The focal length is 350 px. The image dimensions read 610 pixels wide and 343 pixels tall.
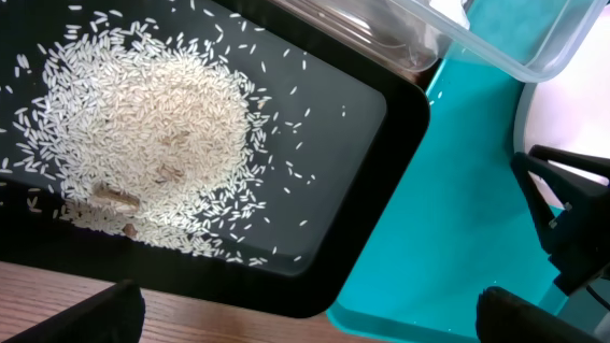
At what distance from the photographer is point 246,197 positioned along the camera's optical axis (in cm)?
26.0

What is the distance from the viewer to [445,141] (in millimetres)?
293

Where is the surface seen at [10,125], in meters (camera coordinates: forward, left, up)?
(0.205, 0.172, 0.027)

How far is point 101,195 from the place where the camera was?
0.756 feet

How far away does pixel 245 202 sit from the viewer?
26.1 centimetres

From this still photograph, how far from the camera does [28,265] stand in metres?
0.20

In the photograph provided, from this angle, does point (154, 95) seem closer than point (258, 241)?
Yes

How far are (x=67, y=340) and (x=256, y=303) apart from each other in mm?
200

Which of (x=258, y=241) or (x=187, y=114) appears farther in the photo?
(x=258, y=241)

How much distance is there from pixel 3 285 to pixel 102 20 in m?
0.19

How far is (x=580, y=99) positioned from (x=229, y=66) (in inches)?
12.19

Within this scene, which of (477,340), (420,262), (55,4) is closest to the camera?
(55,4)

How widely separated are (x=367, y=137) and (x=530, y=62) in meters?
0.12

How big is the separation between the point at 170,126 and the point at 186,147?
1.7 cm

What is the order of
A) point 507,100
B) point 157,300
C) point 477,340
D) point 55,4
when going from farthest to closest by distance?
point 477,340 > point 507,100 > point 157,300 > point 55,4

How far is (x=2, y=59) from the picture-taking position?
195 millimetres

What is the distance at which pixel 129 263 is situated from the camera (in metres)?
0.23

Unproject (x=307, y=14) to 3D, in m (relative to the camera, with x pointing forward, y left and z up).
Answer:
(0.229, -0.002, 0.103)

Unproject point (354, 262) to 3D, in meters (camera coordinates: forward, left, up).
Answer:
(0.263, -0.038, -0.069)

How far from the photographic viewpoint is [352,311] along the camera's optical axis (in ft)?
1.06

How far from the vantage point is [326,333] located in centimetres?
33.1

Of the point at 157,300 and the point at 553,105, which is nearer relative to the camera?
the point at 157,300

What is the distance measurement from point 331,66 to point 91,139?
0.16 meters
